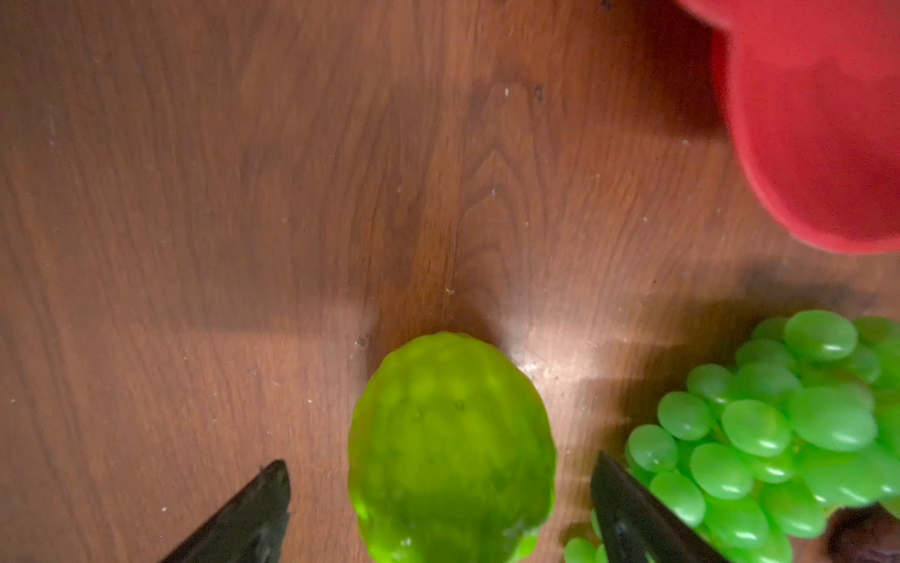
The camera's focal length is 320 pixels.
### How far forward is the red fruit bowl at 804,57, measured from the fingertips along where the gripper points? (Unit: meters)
It's 0.076m.

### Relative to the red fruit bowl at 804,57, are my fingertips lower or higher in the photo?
The fingertips are lower in the photo.

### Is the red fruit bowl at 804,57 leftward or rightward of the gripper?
Going by the photo, right.

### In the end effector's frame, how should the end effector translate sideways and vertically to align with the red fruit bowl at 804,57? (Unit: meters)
Shift 0.134m to the right and 0.106m up.

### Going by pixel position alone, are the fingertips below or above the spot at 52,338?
The fingertips appear below the spot at 52,338 in the picture.

